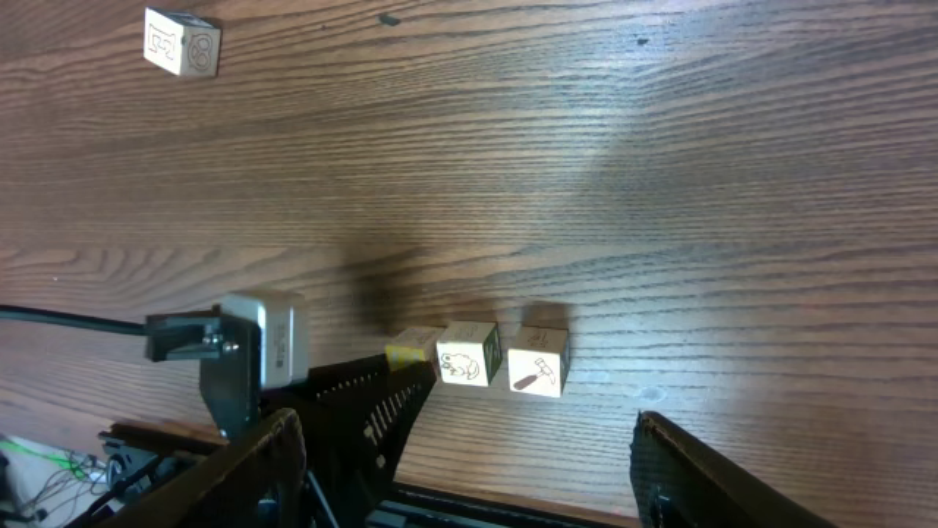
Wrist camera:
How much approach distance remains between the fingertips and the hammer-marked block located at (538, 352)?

about 15.1 cm

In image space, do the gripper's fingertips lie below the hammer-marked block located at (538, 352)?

yes

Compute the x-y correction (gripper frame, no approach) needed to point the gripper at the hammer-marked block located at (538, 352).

right by 4.0 cm, then down by 8.6 cm

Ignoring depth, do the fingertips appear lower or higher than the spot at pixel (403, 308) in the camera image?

lower

